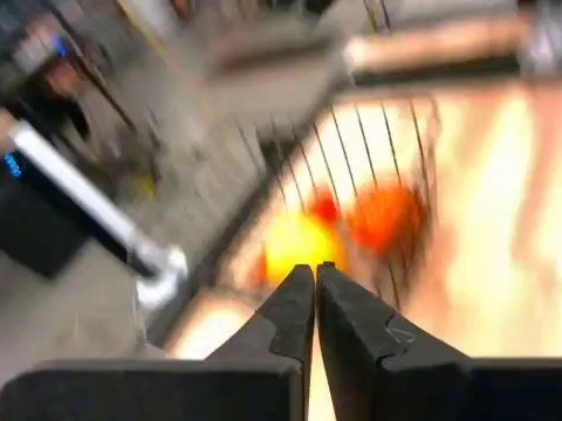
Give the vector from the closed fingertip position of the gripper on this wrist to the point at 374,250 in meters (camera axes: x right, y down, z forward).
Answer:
(0.086, 0.021, 0.280)

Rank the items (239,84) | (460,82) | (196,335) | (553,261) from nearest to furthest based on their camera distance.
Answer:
(553,261) < (196,335) < (460,82) < (239,84)

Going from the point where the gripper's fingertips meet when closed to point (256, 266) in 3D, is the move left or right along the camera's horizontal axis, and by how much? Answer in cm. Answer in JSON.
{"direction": "left", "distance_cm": 4.0}

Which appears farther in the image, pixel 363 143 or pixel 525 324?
pixel 363 143

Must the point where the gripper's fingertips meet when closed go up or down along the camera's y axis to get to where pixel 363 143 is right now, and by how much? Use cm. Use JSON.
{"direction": "up", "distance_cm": 11.9}

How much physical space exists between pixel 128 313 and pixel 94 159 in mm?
1887

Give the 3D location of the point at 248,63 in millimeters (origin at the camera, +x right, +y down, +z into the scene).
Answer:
(-302, -1378, 3566)

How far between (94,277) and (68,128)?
1.550m

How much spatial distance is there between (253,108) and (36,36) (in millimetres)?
1583

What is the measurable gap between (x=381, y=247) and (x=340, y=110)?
332 mm

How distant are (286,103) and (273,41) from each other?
50.30 inches

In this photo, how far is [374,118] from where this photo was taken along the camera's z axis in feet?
1.917

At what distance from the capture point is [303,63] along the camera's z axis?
3020mm

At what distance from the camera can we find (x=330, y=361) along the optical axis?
0.085m

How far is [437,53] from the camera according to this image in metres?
0.612

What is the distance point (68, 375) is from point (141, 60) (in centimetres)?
515.5

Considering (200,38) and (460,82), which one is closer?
(460,82)

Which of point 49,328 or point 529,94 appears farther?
point 49,328

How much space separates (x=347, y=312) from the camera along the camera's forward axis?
7.4 centimetres

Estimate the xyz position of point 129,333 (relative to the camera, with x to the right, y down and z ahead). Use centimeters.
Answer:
(-70.1, 57.2, 173.9)

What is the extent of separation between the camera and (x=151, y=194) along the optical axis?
2717mm

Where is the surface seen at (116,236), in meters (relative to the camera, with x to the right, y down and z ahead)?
(-0.759, 0.122, 1.742)

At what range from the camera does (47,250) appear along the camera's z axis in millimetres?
2473

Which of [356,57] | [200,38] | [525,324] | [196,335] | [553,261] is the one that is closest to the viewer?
[525,324]

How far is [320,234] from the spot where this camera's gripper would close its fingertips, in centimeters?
27.6

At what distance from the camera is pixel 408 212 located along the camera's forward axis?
37.6cm

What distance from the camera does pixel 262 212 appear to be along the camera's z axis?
1.809 feet
